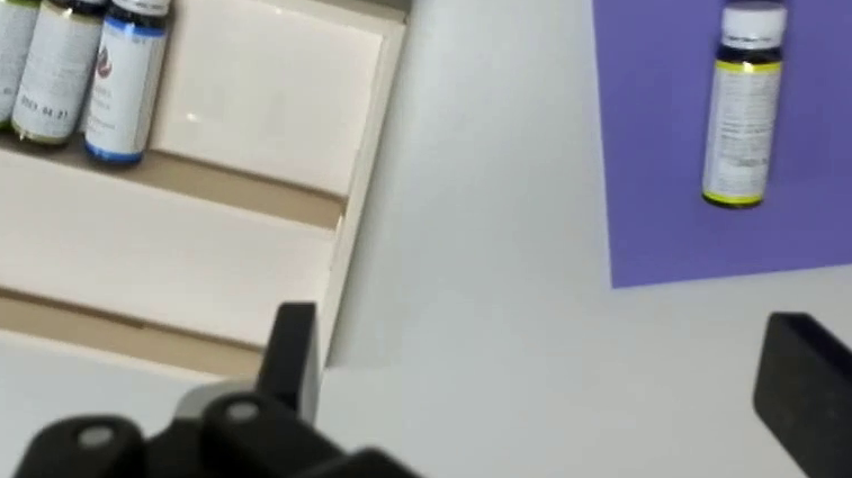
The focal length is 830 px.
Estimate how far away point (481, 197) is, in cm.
36.2
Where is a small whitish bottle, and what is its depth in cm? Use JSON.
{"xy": [136, 24], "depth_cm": 31.4}
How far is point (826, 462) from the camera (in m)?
0.136
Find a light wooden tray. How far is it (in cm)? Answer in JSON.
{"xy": [136, 265], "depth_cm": 38.2}
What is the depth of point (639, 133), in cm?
34.5
